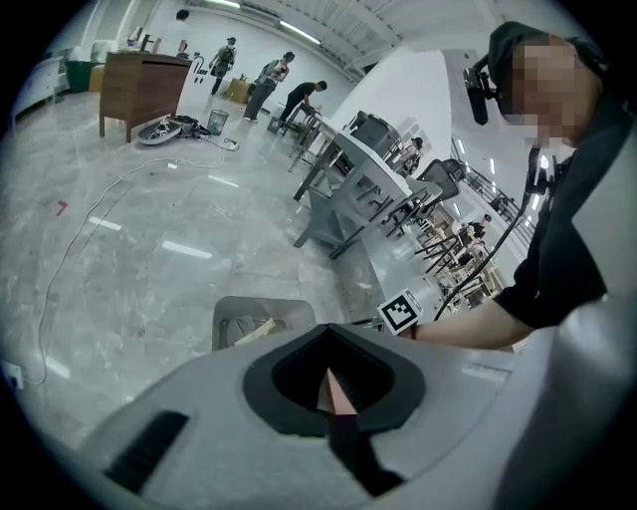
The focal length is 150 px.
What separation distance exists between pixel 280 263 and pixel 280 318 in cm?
34.3

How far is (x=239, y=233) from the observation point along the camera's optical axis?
854 millimetres

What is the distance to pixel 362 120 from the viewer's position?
6.395 ft

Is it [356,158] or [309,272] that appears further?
[309,272]

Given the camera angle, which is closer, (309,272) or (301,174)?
(309,272)

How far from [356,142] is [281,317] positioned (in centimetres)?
107.5

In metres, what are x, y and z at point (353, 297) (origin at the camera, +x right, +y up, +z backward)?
(0.213, -0.339, -1.035)

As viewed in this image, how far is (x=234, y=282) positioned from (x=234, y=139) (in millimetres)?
1921

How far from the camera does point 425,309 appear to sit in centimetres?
116.0

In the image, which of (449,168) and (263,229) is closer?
(263,229)

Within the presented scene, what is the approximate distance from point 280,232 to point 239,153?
118.4cm

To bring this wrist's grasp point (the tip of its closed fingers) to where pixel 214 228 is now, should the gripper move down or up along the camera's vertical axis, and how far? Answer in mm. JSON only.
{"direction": "up", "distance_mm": 180}

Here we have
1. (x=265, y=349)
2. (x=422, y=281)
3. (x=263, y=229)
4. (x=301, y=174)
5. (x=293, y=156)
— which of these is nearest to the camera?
(x=265, y=349)

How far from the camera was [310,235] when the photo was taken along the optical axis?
1019 mm

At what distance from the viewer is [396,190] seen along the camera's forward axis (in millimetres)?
810

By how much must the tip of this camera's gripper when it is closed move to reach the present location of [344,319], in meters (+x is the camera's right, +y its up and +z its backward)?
(0.133, -0.419, -0.852)

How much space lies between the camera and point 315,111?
99.87 inches

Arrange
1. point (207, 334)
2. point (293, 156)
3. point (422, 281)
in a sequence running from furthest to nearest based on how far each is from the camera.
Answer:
point (293, 156)
point (422, 281)
point (207, 334)

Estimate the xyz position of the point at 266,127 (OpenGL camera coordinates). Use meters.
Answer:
(-1.250, 2.641, -2.587)

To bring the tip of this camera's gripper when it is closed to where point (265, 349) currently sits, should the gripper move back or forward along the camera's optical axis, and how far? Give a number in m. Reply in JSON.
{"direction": "back", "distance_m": 0.038}

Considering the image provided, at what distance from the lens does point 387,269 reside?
3.629ft

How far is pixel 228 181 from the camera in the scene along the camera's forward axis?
3.420 feet

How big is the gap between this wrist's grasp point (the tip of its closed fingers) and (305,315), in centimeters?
56.2

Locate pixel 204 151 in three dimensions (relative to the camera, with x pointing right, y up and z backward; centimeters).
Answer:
(-114.5, 94.2, -105.1)

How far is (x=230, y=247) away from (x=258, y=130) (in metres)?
2.695

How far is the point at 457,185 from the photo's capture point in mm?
1306

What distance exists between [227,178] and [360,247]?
122.5cm
